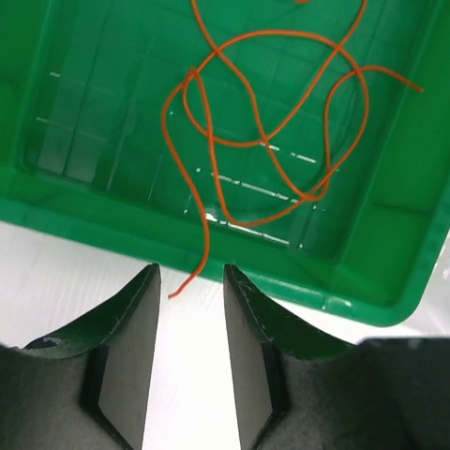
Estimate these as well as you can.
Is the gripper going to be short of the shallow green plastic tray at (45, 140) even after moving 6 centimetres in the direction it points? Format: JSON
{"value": true}

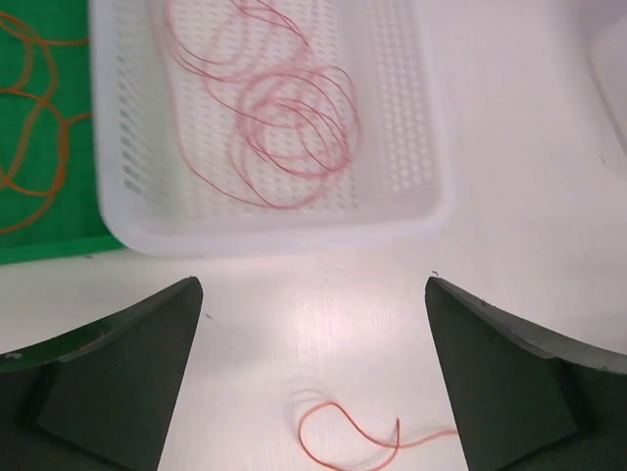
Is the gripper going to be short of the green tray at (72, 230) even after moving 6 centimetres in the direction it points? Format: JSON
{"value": true}

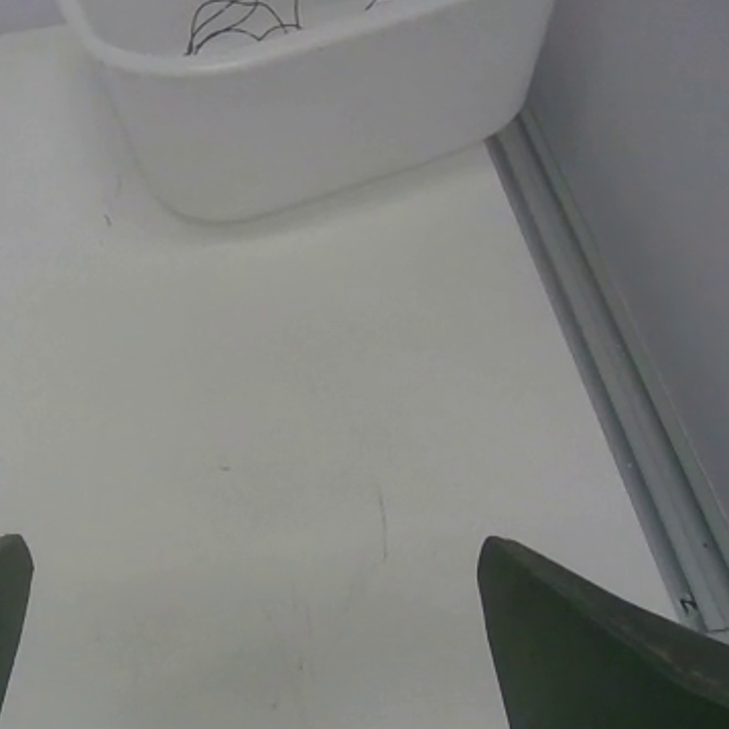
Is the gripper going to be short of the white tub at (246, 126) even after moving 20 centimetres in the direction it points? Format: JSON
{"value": true}

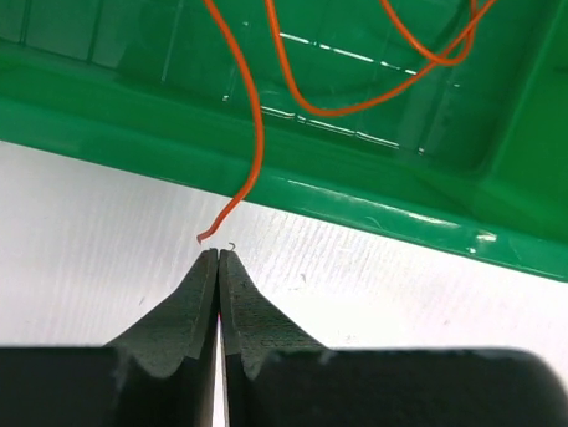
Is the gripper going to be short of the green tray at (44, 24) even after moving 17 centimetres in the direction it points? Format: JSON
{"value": false}

